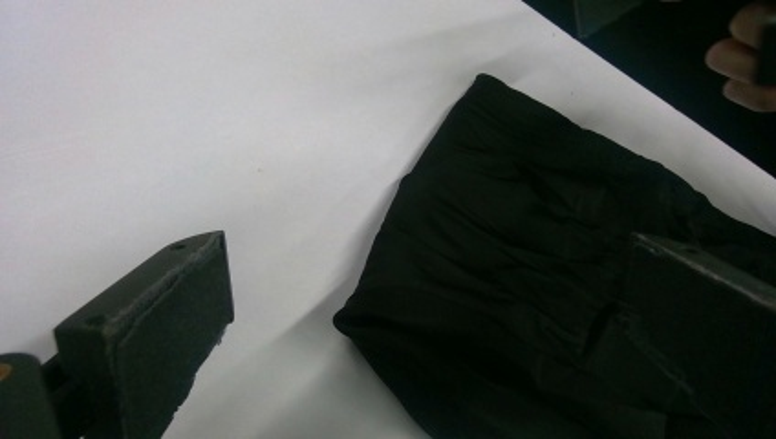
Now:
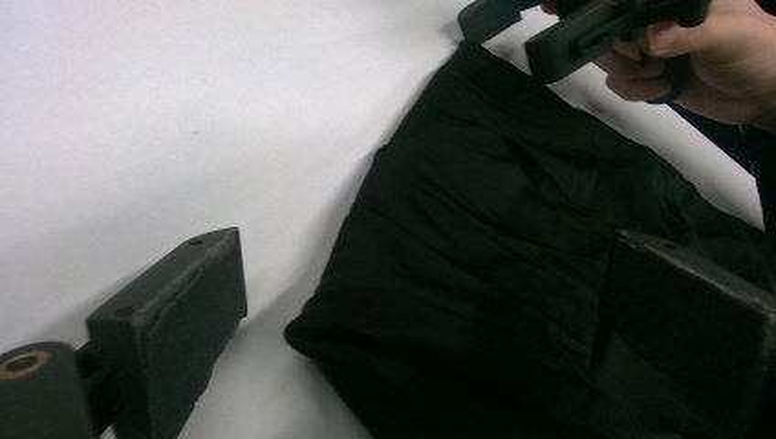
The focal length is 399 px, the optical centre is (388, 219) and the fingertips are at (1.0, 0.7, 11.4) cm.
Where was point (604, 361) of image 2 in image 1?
[595, 350]
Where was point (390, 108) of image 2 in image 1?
[415, 140]
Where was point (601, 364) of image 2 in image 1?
[592, 353]
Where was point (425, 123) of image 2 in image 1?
[442, 153]
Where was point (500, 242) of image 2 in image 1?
[506, 252]
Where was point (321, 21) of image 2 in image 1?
[354, 68]
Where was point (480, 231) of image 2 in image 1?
[492, 244]
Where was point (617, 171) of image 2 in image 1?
[625, 186]
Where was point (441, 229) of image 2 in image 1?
[458, 243]
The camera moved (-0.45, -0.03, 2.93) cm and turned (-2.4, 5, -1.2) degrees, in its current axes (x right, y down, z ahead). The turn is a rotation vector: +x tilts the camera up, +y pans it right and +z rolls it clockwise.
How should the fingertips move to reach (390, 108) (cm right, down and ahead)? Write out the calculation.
Match in image 1: (415, 140)
Lens distortion: small
With the camera's turn undone = (415, 140) rotated by (2.4, -5, 1.2) degrees = (382, 123)
Parallax in y = 123 - 108 = 15 px
Pixels from centre = 123 - 219 = -96 px
Depth = (focal length * move down - pixels from centre * move ahead) / parallax = (399 * (-0.03) - (-96) * 2.93) / 15 = (-11.97 - (-281.28)) / 15 = 269.31 / 15 = 18.0 cm
Right of the camera = (x - centre x) * depth / focal length = (390 - 388) * 18.0 / 399 = 0.1 cm
Down from the camera = (y - centre y) * depth / focal length = (108 - 219) * 18.0 / 399 = -5.0 cm
Offset = (right, down, depth) - fingertips = (0.1, -5.0, 18.0) - (1.0, 0.7, 11.4) = (-0.9, -5.7, 6.6) cm
Between the fingers? no
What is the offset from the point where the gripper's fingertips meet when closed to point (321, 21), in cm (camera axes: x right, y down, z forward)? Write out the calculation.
Match in image 1: (354, 68)
Lens distortion: small
With the camera's turn undone = (354, 68) rotated by (2.4, -5, 1.2) degrees = (321, 46)
Parallax in y = 46 - 21 = 25 px
Pixels from centre = 46 - 219 = -173 px
Depth = (focal length * move down - pixels from centre * move ahead) / parallax = (399 * (-0.03) - (-173) * 2.93) / 25 = (-11.97 - (-506.89)) / 25 = 494.92 / 25 = 19.8 cm
Right of the camera: about -3.3 cm
Down from the camera: about -10.0 cm
Offset = (right, down, depth) - fingertips = (-3.3, -10.0, 19.8) - (1.0, 0.7, 11.4) = (-4.3, -10.7, 8.4) cm
Between the fingers? no
